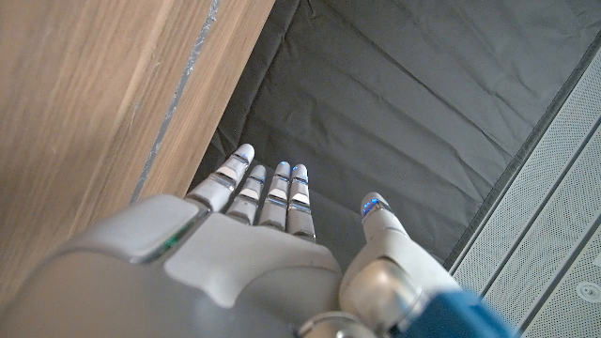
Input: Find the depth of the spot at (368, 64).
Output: about 53.6 cm
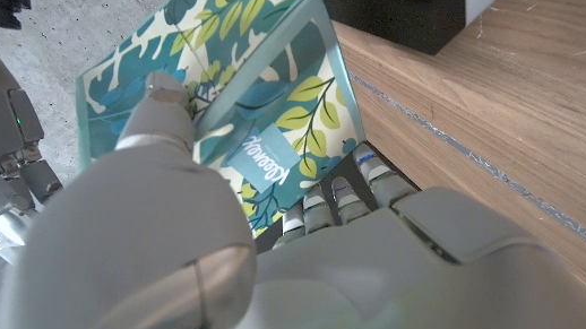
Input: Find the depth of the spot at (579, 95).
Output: about 15.7 cm
